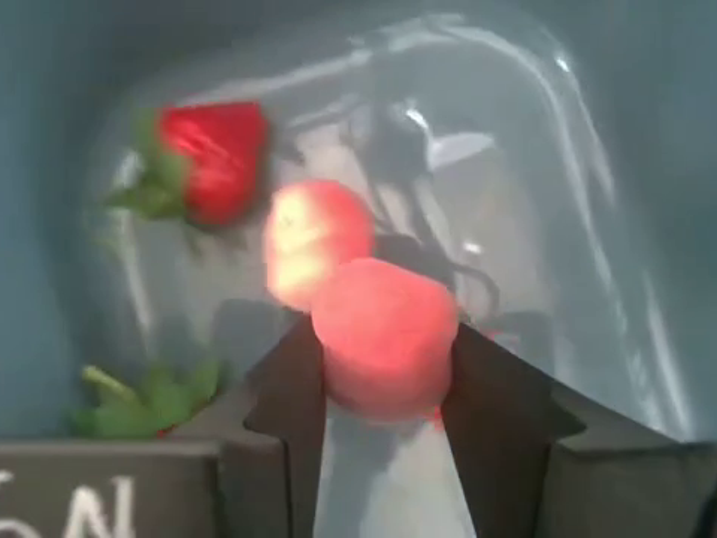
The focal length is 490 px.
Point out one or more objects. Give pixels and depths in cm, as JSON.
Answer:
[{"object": "red strawberry", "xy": [212, 154], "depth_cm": 12.3}, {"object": "pinkish berry", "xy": [383, 335], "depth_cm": 9.0}]

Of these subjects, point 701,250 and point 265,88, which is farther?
point 265,88

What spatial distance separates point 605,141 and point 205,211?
11.3 cm

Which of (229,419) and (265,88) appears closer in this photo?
(229,419)

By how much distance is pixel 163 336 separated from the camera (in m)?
0.143

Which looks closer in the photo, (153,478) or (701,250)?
(153,478)

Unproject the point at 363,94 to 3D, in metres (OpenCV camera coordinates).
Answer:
(0.001, -0.052, 0.144)

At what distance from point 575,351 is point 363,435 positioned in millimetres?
66

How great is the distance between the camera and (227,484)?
0.041 meters

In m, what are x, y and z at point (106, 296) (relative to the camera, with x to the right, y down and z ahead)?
(-0.075, 0.008, 0.139)

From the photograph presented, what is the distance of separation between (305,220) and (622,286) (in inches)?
3.62

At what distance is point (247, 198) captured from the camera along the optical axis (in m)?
0.136

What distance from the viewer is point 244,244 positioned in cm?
14.4

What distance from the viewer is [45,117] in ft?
0.384

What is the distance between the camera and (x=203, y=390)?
0.414ft

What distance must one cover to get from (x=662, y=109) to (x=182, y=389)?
0.138m

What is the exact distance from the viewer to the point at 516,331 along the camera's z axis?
0.144 metres

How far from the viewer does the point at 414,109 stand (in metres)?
0.144
